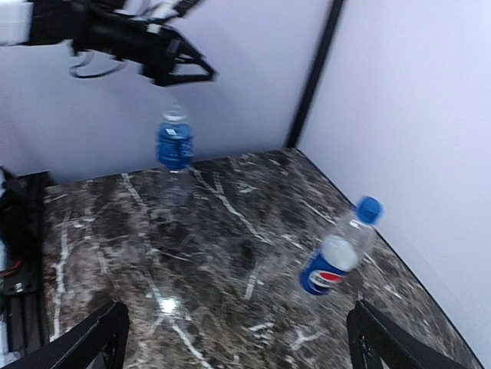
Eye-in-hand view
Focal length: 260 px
how far ahead along the gripper direction is the blue cap
In inches, please. No need to be exact.
=> 7 in
how far ahead along the gripper direction is the bottle near (x=341, y=250)
In inches, please. No need to be exact.
=> 7 in
gripper has to go right for the blue cap?
=> Yes
Where is the bottle near (x=341, y=250) left-right relative to the gripper fingers, and how far? In inches, please. No need to be exact.
=> 5 in to the right
